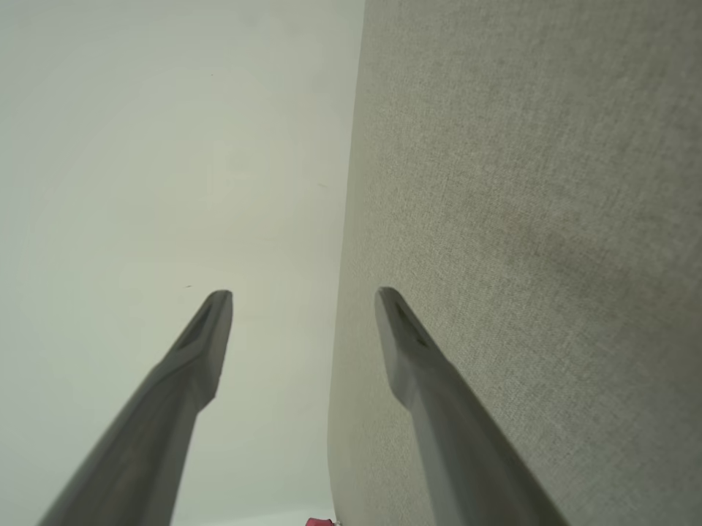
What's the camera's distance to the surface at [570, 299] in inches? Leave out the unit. 5.4
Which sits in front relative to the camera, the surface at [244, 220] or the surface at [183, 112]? surface at [183, 112]
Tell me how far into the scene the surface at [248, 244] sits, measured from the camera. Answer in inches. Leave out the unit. 25.9
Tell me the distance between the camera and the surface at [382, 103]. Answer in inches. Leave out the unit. 11.6
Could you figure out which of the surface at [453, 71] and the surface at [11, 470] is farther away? surface at [11, 470]
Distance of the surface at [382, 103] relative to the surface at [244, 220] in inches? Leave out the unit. 15.8
